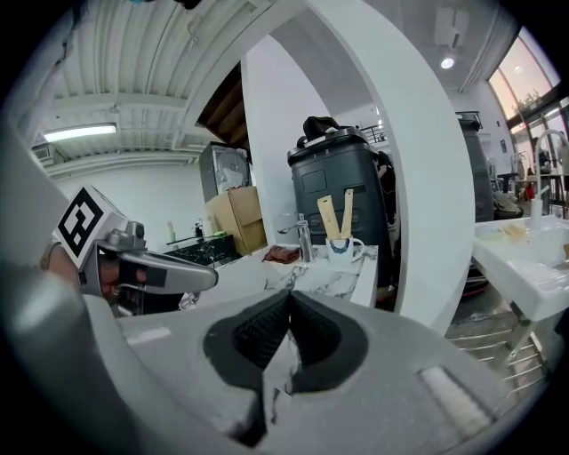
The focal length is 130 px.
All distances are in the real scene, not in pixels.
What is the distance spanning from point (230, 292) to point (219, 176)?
59.81 inches

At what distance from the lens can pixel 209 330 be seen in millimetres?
43

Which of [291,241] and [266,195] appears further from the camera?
[291,241]

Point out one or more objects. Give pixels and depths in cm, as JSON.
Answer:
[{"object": "brushes", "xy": [328, 217], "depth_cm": 35.7}, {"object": "cup", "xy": [340, 250], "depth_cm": 35.0}]

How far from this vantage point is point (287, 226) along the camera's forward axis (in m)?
1.068

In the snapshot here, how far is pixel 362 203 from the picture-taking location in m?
0.661

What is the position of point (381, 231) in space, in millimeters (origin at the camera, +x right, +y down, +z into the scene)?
(521, 41, 659)

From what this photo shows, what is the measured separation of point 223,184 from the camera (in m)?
1.552

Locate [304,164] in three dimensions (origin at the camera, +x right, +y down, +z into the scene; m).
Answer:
(0.104, -0.375, 0.805)

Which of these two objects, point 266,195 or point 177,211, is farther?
point 177,211

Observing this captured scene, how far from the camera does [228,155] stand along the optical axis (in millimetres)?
1603

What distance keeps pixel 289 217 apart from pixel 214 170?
1165mm

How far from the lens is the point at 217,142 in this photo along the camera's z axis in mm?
1484

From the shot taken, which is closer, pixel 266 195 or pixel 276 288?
pixel 276 288

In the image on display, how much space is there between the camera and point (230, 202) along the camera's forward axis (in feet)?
2.793

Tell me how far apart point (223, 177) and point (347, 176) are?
147.7 centimetres

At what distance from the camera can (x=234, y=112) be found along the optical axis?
1.655 metres

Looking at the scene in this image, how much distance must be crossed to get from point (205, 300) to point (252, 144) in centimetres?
103.5
